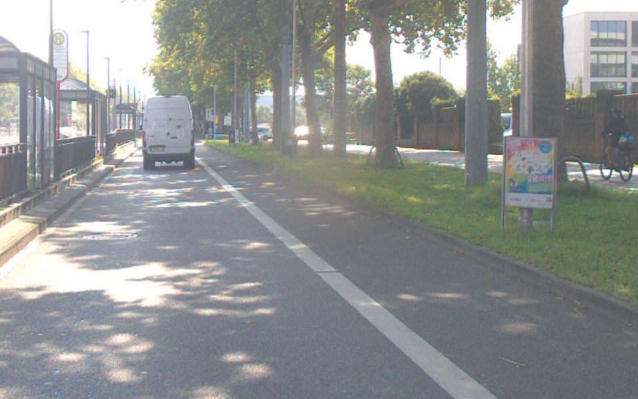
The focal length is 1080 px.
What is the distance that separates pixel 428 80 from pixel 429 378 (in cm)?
6012

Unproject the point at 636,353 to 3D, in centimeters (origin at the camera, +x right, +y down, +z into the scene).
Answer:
(213, 99, 766)

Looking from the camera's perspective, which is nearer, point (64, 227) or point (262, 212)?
point (64, 227)

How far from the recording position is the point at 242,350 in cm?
750

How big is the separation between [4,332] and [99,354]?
46.0 inches

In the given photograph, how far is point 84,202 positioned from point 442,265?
12269 millimetres

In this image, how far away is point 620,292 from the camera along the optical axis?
9371 mm

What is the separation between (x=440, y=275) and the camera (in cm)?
1130

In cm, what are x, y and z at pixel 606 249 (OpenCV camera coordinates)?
(308, 51, 1209)

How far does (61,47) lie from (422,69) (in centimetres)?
4151

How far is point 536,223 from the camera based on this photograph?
48.8 ft

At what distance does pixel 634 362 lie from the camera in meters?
7.39

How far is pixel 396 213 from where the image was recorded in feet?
56.9

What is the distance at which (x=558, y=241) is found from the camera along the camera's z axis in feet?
43.5

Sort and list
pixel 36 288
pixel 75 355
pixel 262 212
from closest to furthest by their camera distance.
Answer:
pixel 75 355
pixel 36 288
pixel 262 212

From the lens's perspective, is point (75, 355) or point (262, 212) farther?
point (262, 212)

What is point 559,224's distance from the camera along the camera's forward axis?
1529cm

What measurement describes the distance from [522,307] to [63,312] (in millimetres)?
3897

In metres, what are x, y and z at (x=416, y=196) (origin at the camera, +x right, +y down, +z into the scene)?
(1.83, -0.06, 20.79)

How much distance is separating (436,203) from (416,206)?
0.98 m

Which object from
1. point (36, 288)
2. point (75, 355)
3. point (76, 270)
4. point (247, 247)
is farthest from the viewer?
point (247, 247)

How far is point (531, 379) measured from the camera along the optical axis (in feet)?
22.3

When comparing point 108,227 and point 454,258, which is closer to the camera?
point 454,258
